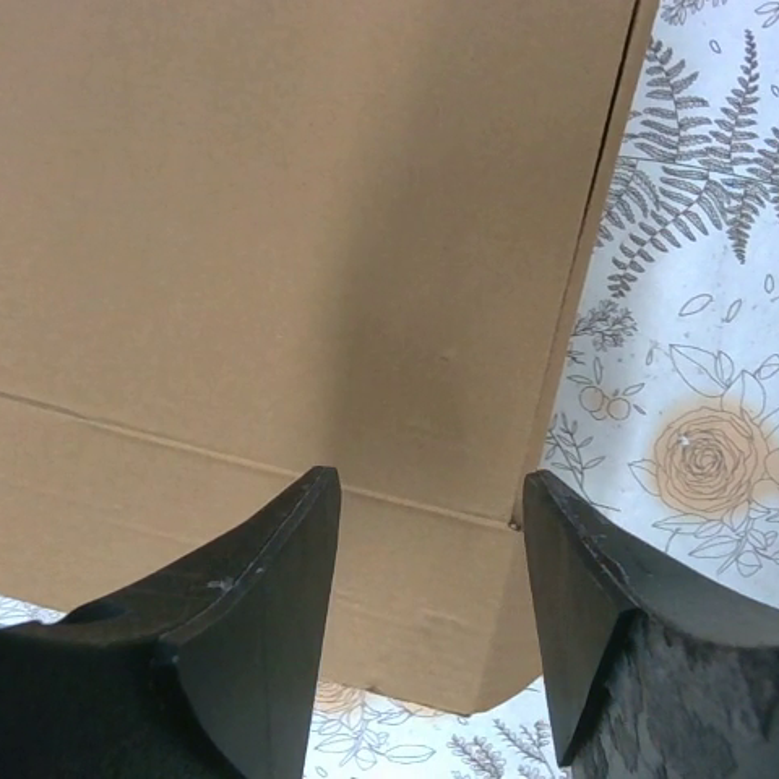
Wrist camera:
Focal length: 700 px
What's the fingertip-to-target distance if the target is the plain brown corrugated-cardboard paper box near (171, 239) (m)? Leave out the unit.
0.117
